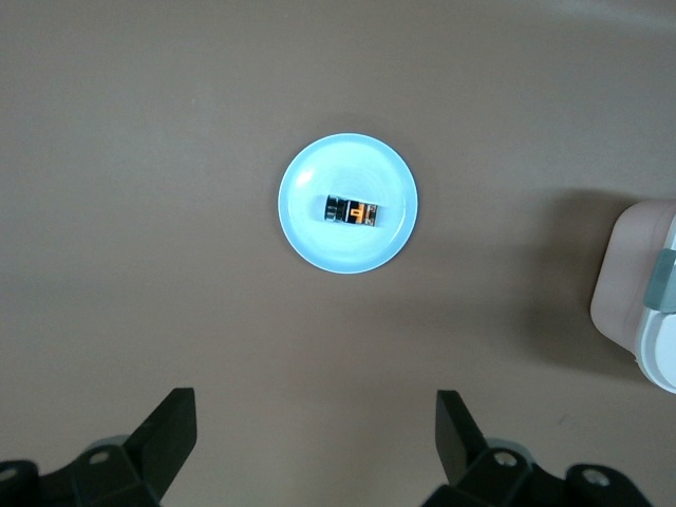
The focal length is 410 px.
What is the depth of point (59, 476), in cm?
10.5
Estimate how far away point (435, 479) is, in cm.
62.0
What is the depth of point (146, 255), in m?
0.570
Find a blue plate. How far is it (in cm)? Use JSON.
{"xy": [349, 166], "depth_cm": 55.0}
